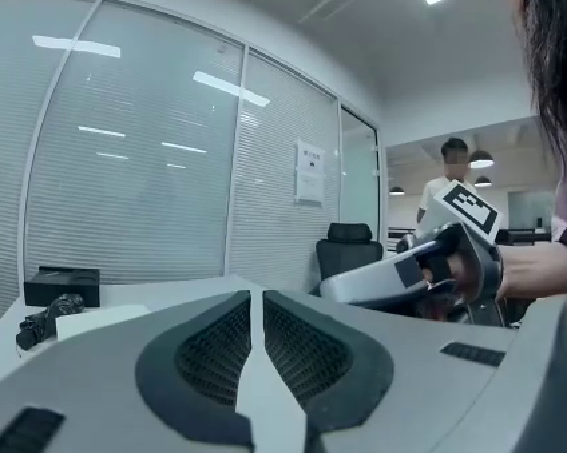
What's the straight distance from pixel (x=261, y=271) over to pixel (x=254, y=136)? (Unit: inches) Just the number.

34.4

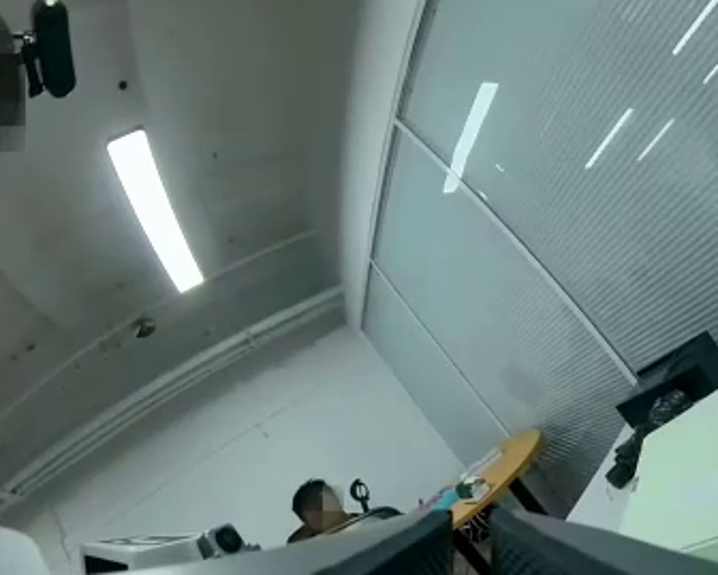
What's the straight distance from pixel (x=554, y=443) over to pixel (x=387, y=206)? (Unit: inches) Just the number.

64.4

